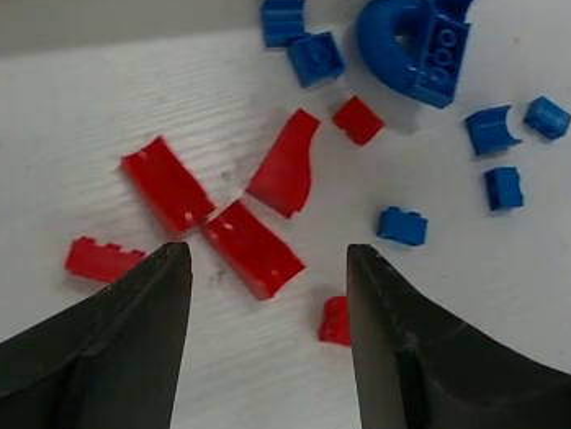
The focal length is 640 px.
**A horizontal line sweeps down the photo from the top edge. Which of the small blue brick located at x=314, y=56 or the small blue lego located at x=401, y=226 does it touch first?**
the small blue brick

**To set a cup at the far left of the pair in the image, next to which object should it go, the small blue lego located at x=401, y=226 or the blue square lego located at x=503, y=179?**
the small blue lego

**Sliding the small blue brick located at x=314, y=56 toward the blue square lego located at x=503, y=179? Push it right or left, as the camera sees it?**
right

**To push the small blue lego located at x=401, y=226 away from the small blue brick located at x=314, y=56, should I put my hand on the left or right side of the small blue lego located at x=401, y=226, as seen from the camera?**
left

